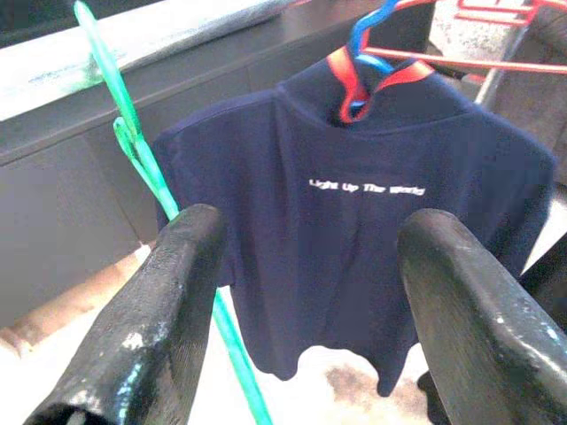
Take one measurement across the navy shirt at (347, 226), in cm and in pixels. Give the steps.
Real span: about 36.7 cm
Edge pixels: (227, 284), (531, 139)
Span in the image = sqrt((531 - 227)^2 + (284 - 139)^2) = 337 px
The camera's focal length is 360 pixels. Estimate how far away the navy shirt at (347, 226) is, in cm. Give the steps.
Depth = focal length * real span / span in the image = 360 * 36.7 / 337 = 39.2 cm
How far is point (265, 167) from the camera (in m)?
0.34
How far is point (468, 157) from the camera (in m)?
0.30
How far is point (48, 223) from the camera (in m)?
0.65
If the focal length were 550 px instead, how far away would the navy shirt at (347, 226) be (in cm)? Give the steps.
Depth = focal length * real span / span in the image = 550 * 36.7 / 337 = 59.9 cm
